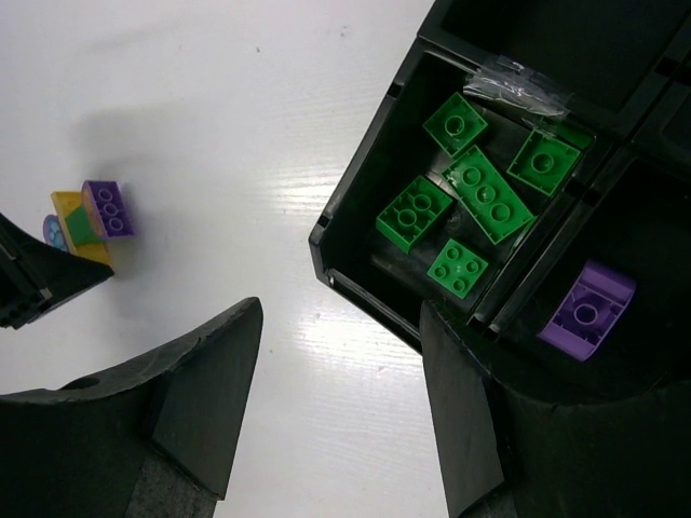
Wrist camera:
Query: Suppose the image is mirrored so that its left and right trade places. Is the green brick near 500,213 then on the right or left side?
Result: Left.
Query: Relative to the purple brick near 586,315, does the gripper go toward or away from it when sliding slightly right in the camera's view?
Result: Toward.
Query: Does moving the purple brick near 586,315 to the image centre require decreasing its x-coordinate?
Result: Yes.
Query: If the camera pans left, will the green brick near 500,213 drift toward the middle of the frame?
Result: No.
